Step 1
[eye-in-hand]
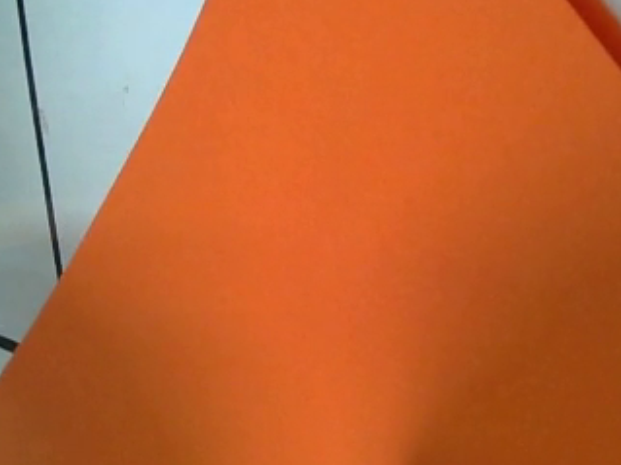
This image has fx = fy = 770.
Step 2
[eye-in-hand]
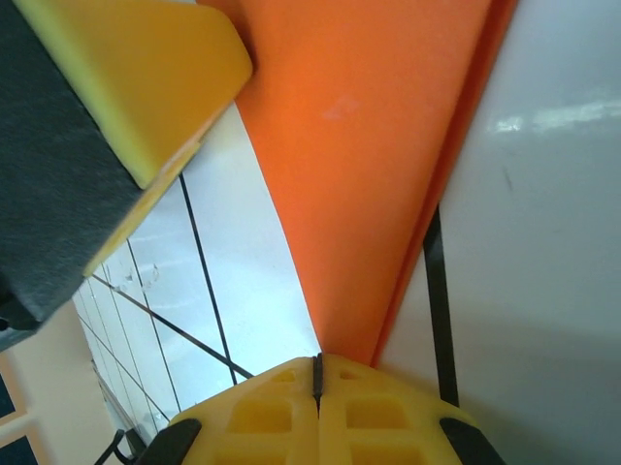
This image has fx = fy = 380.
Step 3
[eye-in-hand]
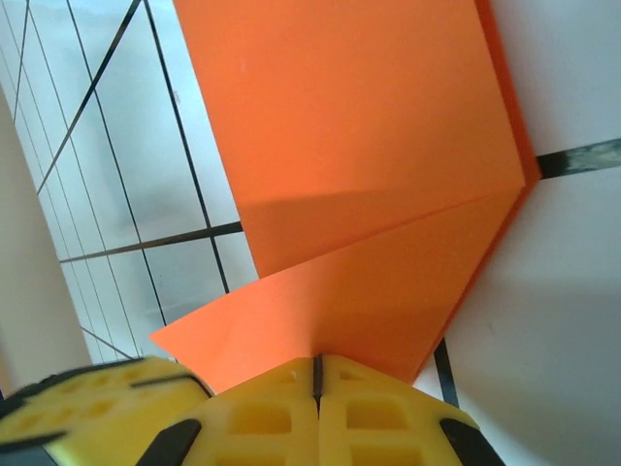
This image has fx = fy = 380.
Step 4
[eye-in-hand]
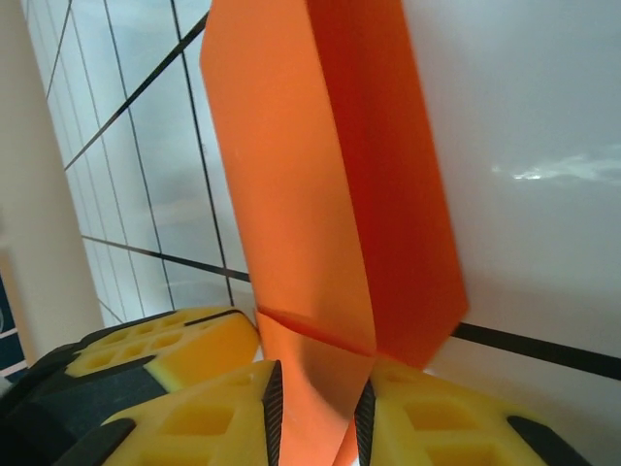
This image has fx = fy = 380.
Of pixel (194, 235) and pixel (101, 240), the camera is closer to pixel (194, 235).
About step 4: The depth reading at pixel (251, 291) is 16.3 centimeters.
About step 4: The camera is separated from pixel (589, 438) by 6.8 centimeters.
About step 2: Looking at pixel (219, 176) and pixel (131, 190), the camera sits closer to pixel (131, 190).
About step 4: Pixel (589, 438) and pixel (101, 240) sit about 47.7 centimeters from each other.
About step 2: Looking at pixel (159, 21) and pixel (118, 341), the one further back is pixel (118, 341).
